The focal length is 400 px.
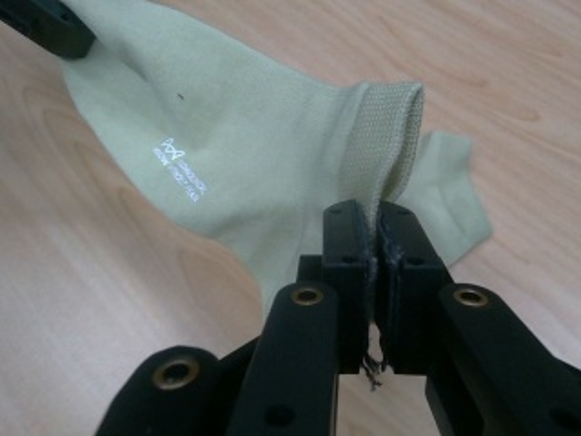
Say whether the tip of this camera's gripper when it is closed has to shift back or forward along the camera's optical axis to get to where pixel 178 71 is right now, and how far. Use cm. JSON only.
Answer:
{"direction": "forward", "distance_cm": 3.8}

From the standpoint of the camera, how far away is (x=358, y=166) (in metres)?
0.103

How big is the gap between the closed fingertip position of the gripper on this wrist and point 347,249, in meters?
0.031

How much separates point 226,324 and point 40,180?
0.151 m

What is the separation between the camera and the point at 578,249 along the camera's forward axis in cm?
21.2

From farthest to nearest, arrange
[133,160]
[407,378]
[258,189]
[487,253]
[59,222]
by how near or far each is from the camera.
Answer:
[59,222], [487,253], [407,378], [133,160], [258,189]

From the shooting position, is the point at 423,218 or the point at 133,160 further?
the point at 423,218

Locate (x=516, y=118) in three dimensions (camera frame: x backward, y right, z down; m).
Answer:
(-0.252, 0.152, -0.067)

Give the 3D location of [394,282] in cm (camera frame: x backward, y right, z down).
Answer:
(-7.8, 2.1, 1.3)

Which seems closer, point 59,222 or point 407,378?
point 407,378

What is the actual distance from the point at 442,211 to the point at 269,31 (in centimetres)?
18.8

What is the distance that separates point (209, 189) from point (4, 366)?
0.522ft

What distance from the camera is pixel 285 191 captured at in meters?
0.127

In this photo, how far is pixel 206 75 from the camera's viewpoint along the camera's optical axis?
149mm

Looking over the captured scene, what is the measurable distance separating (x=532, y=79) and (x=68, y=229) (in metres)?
0.320

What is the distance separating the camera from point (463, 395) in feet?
0.209

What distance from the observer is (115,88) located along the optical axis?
180 millimetres

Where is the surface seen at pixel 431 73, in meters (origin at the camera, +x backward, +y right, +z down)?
(-0.273, 0.100, -0.103)

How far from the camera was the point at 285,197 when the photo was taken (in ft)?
0.414

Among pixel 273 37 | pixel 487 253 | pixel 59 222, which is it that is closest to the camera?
pixel 487 253

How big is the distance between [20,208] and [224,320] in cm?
14.4

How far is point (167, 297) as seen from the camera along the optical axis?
0.716ft

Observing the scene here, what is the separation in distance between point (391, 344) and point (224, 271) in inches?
6.05

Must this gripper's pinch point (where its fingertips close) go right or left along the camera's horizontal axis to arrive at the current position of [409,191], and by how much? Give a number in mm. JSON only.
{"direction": "right", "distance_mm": 53}

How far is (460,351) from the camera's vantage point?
2.37 inches

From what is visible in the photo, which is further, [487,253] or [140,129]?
[487,253]

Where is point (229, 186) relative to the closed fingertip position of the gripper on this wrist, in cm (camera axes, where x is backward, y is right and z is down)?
(-2.4, -3.9, -1.7)
